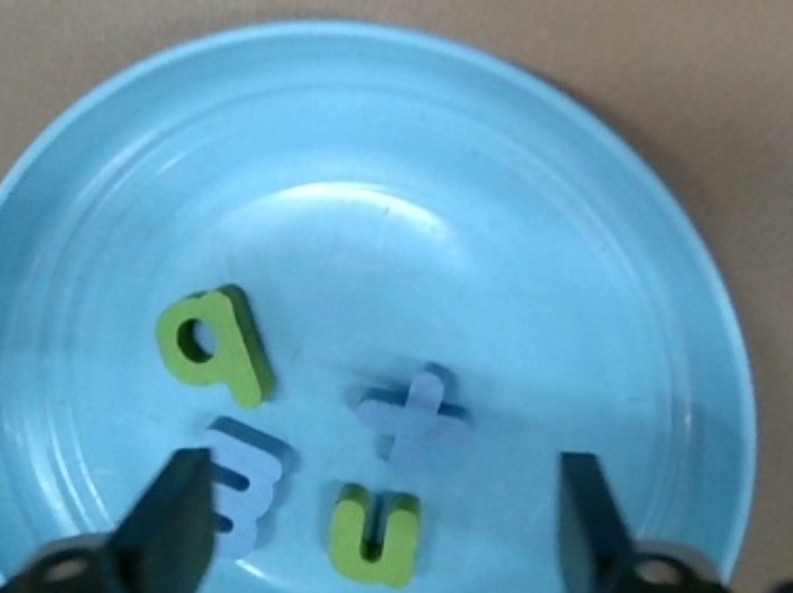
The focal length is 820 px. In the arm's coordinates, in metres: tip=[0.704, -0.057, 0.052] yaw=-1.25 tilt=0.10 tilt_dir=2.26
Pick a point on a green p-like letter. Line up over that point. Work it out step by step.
Green p-like letter: at (215, 342)
Where the gripper would land: (411, 428)
Offset right in the picture ≈ -0.052 m
Offset up in the picture ≈ 0.021 m
Picture right, in the arm's axes = (cos(yaw), sin(yaw)) = (cos(-1.25), sin(-1.25)) = (0.315, -0.949)
Picture up, in the arm's axes = (-sin(yaw), cos(yaw)) = (0.949, 0.315)
Move = offset right × picture right + offset up × picture up = -0.052 × (0.315, -0.949) + 0.021 × (0.949, 0.315) = (0.004, 0.056) m
New position = tip + move = (0.704, -0.057) + (0.004, 0.056) = (0.708, -0.001) m
Distance to move = √(0.004² + 0.056²) = 0.056 m
Lined up to begin with (within 0.02 m)? 0.056 ≥ 0.02, so no
